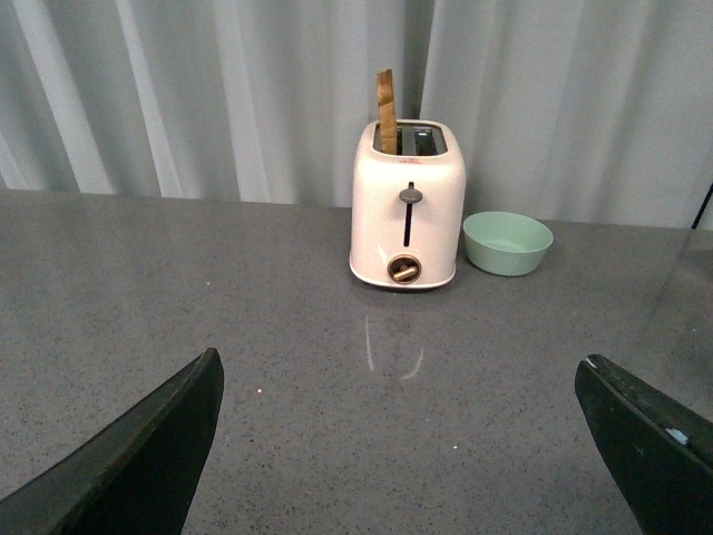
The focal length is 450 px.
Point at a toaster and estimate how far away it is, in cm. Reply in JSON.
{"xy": [409, 192], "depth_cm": 46.1}
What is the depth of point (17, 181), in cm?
81.4
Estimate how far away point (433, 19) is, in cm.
58.6
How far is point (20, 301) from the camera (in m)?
0.536
